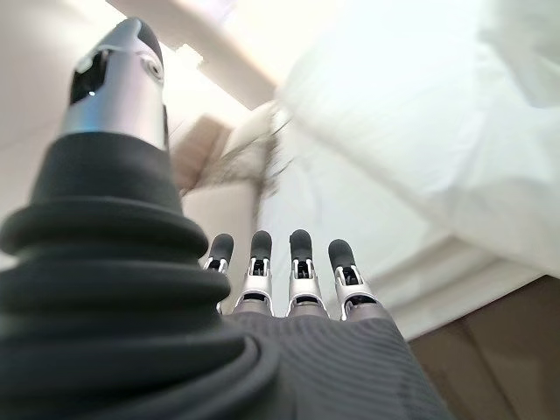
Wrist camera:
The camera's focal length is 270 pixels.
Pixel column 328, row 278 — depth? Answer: Close to 50.7 cm.
